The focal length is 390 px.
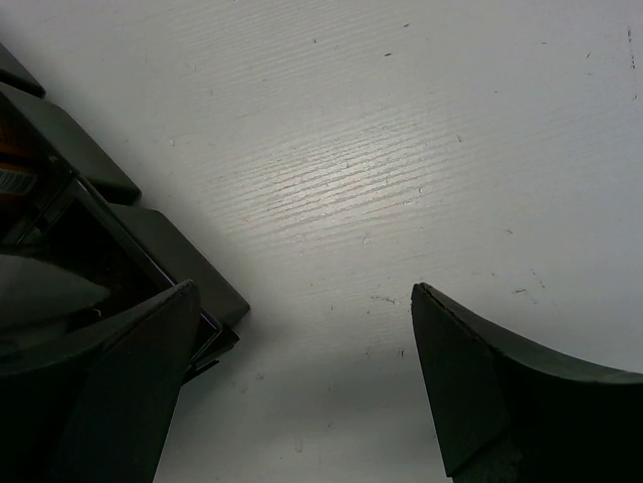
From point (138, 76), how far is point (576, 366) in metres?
0.328

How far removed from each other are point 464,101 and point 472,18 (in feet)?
0.175

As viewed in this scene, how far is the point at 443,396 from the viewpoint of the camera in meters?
0.111

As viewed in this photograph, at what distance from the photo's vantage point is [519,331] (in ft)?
0.791

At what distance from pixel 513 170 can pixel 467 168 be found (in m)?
0.028

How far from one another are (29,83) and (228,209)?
18.2 centimetres

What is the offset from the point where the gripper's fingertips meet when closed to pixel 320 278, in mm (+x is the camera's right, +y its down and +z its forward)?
(6, 4, 117)

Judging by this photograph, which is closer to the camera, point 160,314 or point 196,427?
point 160,314

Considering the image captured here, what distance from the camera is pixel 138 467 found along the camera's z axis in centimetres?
10.1

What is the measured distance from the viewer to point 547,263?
0.238 m

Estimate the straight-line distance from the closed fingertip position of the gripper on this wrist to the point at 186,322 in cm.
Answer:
4.4

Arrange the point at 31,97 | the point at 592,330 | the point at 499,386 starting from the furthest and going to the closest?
1. the point at 31,97
2. the point at 592,330
3. the point at 499,386

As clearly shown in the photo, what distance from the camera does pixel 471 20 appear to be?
0.817 feet

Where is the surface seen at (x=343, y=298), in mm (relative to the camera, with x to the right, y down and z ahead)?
(14, 34, 263)

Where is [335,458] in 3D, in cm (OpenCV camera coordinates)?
(0.9, 14.2, 26.3)

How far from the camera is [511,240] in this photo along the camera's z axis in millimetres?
242

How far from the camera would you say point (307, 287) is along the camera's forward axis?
268 mm

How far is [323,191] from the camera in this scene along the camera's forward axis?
26.7 centimetres

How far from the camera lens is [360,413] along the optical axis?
26.0cm

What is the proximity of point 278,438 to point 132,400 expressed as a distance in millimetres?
199

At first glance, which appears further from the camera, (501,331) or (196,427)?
(196,427)

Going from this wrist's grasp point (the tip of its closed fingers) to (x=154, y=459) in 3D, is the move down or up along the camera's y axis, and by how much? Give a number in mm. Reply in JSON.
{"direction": "down", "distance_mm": 44}

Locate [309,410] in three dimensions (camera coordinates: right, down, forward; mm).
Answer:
(-8, 111, 267)

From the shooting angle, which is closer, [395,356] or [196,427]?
[395,356]

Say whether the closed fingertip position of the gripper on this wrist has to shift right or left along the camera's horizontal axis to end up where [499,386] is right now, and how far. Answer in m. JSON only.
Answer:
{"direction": "right", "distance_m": 0.041}

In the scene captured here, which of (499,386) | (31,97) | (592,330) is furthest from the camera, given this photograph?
(31,97)

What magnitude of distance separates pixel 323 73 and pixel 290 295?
0.153 meters
